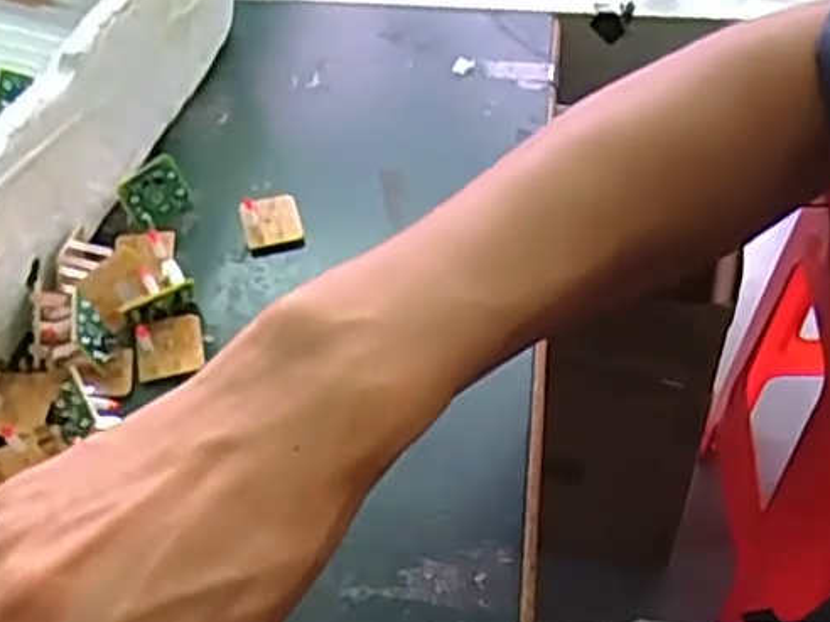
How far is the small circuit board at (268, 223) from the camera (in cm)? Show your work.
Edge pixels: (242, 229), (301, 217)
True size: about 2.7 cm
Size in the image = sqrt((301 - 242)^2 + (229 - 217)^2) = 60 px
Focal length: about 940 px
Distance = focal length * true size / size in the image = 940 * 2.7 / 60 = 42.3 cm
